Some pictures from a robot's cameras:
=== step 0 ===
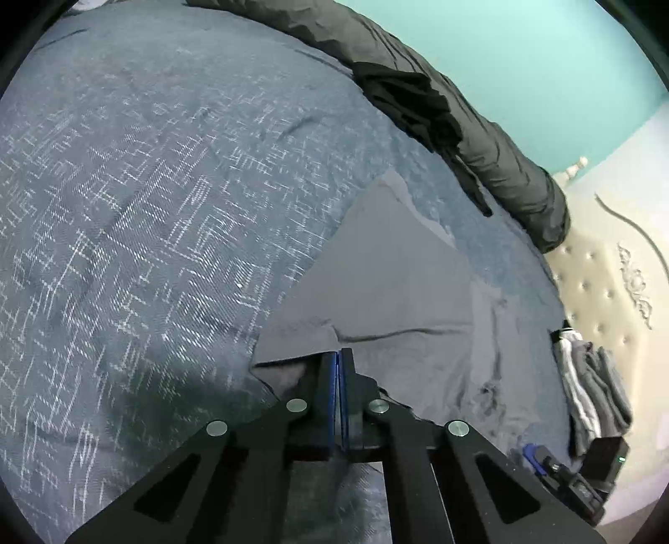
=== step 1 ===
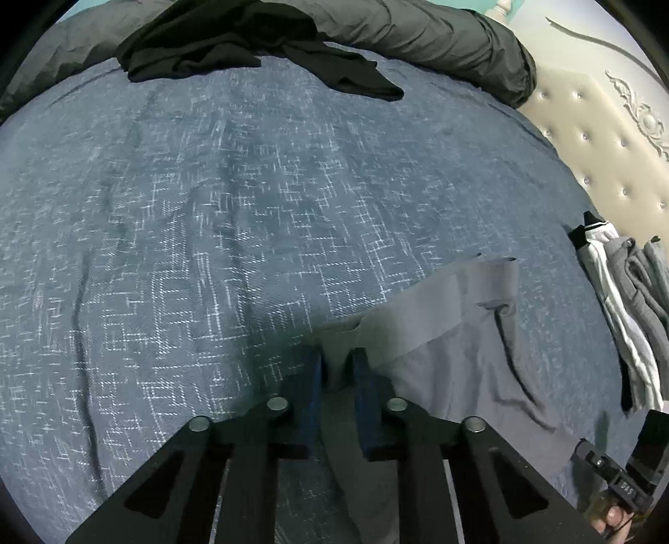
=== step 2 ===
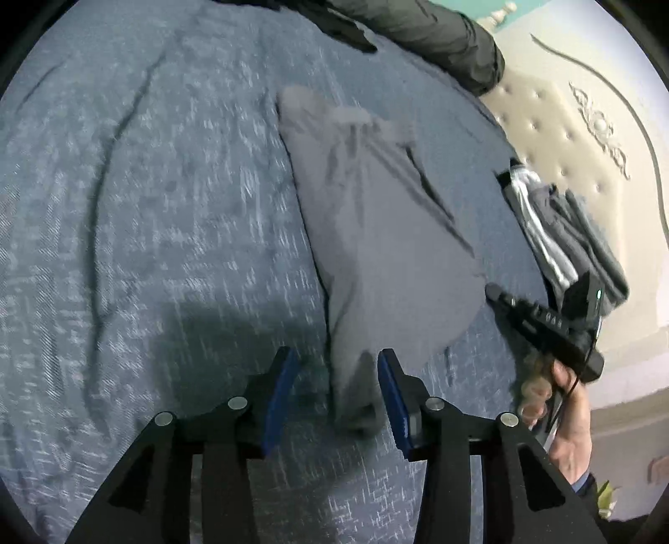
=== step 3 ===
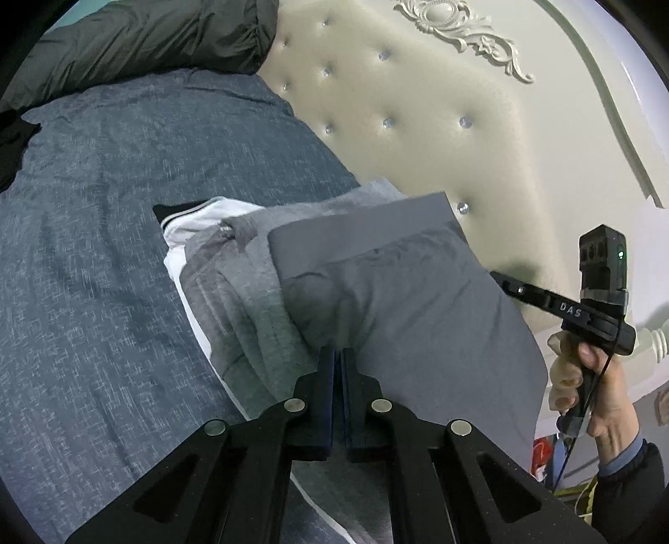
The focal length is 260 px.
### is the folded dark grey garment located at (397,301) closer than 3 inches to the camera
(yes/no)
No

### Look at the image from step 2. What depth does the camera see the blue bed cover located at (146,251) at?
3.9 inches

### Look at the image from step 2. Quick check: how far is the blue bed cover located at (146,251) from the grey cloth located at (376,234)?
6.0 inches

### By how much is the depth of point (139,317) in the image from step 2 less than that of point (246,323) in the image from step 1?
1.5 inches

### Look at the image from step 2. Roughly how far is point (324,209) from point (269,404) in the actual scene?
5.1 inches

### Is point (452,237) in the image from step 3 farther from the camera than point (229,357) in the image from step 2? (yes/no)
Yes

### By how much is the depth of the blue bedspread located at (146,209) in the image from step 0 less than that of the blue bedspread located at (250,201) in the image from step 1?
2.2 inches

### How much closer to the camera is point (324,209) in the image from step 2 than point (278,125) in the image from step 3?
10.6 inches

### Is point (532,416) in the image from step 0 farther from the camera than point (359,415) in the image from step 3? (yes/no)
Yes

